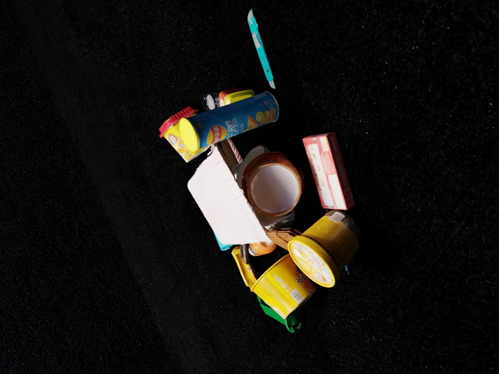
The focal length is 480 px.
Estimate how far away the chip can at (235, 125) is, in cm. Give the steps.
Opposite edges: (181, 138), (279, 106)
True span parallel to the image plane ~ 21.7 cm
Apparent span = sqrt((279 - 181)**2 + (138 - 106)**2) = 103 px
Distance from the camera = focal length * true span / apparent span = 480 * 21.7 / 103 = 101.1 cm
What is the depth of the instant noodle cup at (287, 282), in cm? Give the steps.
Opposite edges: (265, 303), (302, 272)
True span parallel to the image plane ~ 11.7 cm
Apparent span = sqrt((302 - 265)**2 + (303 - 272)**2) = 48 px
Distance from the camera = focal length * true span / apparent span = 480 * 11.7 / 48 = 117.0 cm
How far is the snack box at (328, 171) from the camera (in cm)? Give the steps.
Opposite edges: (318, 134), (340, 209)
True span parallel to the image plane ~ 15.5 cm
Apparent span = sqrt((340 - 318)**2 + (209 - 134)**2) = 78 px
Distance from the camera = focal length * true span / apparent span = 480 * 15.5 / 78 = 95.4 cm
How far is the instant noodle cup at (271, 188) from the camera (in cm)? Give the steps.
Opposite edges: (272, 151), (273, 217)
True span parallel to the image plane ~ 13.7 cm
Apparent span = sqrt((273 - 272)**2 + (217 - 151)**2) = 66 px
Distance from the camera = focal length * true span / apparent span = 480 * 13.7 / 66 = 99.6 cm
